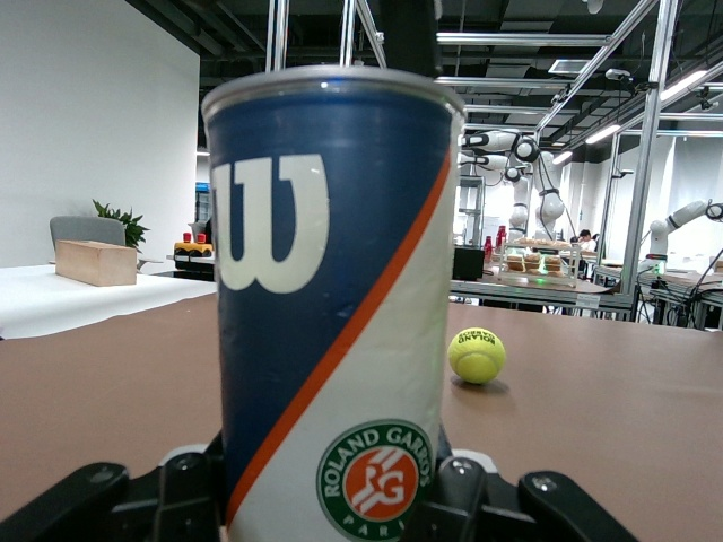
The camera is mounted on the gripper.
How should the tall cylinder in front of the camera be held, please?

Please hold it around its sides with gentle, even pressure and keep it upright so it isn't dented or dropped.

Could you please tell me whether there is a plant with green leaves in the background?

Yes, there is a plant with green leaves in the background.

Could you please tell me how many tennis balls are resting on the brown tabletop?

There is one tennis ball on the brown tabletop.

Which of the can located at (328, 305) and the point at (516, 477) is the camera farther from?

The point at (516, 477)

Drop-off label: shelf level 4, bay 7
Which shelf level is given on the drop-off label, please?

Shelf level 4.

